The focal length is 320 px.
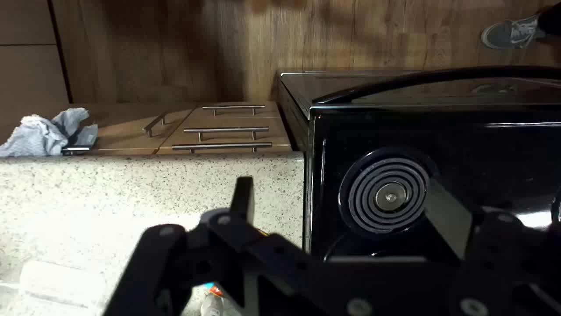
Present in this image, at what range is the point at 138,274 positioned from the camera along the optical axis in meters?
0.09

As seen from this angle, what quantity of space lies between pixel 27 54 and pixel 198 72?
1.833 ft

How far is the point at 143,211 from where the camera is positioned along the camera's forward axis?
0.61 m

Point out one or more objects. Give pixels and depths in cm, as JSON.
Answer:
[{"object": "black stove", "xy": [482, 154], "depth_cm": 56.5}]

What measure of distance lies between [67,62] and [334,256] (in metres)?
1.28

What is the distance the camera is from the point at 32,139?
0.62 meters

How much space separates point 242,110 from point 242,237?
3.482 feet

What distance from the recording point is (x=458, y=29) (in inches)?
54.11

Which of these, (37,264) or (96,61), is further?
(96,61)

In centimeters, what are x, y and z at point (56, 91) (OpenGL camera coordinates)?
(-82.0, 24.6, -116.9)

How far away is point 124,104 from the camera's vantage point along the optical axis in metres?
1.28

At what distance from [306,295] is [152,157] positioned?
56.5 centimetres

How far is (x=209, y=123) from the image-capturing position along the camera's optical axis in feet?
3.11

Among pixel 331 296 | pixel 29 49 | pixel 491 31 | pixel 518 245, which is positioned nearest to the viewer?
pixel 331 296

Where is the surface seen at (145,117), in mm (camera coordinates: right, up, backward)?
(-437, 130, -1024)

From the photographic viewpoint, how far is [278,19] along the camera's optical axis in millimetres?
1297

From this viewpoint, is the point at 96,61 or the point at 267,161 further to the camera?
the point at 96,61

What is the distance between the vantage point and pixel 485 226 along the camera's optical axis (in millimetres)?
114
